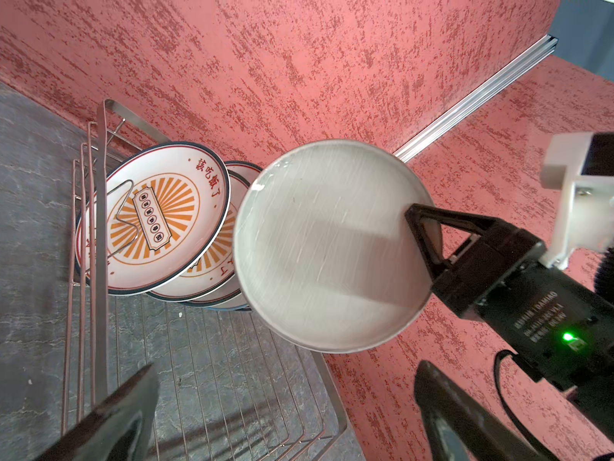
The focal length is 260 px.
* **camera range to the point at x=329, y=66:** 51.7 centimeters
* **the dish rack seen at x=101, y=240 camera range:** 18.4 centimeters
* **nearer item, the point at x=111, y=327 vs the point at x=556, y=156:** the point at x=556, y=156
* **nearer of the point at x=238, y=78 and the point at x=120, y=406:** the point at x=120, y=406
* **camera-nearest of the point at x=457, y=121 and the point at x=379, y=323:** the point at x=379, y=323
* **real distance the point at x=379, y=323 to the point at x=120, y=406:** 20.2 centimeters
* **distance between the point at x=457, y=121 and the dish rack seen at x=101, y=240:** 92.7 centimeters
